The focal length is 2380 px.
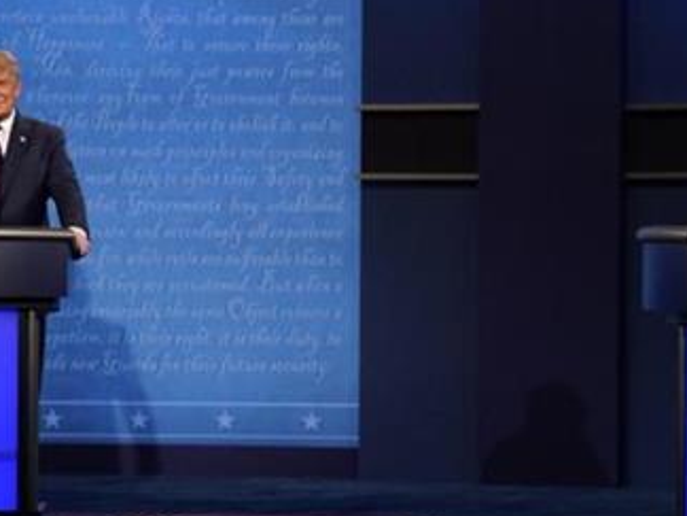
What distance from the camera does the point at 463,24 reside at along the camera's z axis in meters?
10.3

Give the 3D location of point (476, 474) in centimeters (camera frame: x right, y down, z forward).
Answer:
(57, 93, 1027)

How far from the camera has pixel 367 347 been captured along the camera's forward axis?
1043 cm

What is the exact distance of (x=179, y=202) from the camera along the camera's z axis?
1058 cm

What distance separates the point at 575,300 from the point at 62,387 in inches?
90.7

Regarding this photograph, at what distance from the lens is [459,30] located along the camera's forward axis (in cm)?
1028

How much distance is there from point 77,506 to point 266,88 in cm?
225

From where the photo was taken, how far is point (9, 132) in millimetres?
7932

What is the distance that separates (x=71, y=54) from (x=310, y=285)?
1.46m

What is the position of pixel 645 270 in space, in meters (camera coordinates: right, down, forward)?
(0.81, 0.03, 6.39)

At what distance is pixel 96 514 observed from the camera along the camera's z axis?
8.90m

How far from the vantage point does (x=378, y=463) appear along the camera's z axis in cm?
1041

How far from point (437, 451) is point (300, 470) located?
625 mm

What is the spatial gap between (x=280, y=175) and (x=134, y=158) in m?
0.65

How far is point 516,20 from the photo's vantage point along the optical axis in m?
10.1

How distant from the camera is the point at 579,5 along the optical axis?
33.1 ft

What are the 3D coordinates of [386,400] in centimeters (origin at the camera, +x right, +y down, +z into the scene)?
(19, 62, 1039)

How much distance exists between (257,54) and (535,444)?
2.10 m
